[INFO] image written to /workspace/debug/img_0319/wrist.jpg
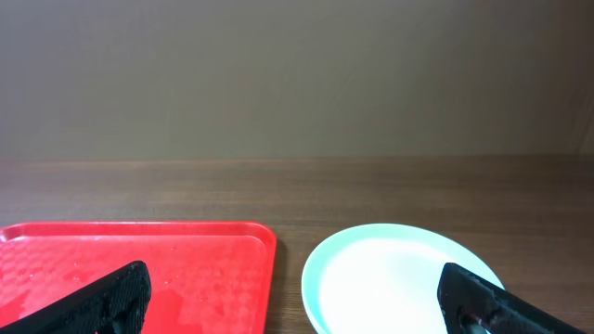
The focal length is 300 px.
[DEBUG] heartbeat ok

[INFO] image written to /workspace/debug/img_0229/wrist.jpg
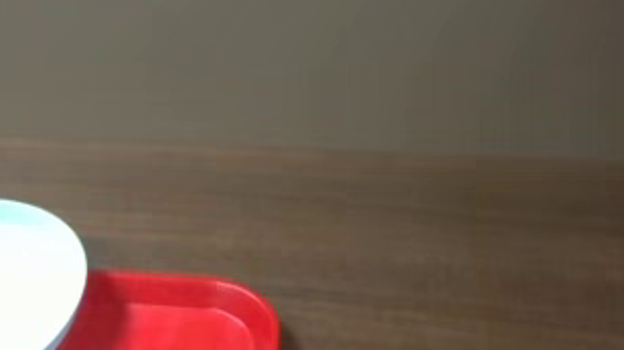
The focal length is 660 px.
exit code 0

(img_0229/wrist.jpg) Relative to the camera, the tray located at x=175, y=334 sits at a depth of 14.7 in.
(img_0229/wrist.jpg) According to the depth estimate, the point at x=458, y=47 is 22.3 in from the camera.
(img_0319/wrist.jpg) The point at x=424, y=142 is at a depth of 23.4 in.
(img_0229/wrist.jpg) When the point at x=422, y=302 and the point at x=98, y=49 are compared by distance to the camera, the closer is the point at x=422, y=302.
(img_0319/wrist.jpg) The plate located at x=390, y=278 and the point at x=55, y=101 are 27.5 in apart.
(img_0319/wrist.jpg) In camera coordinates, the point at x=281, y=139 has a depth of 23.8 in.
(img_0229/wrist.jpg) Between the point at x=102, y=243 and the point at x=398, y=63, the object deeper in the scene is the point at x=398, y=63.
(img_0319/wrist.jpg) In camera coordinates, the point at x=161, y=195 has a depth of 20.1 in.
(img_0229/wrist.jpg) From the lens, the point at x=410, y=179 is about 22.4 in away.
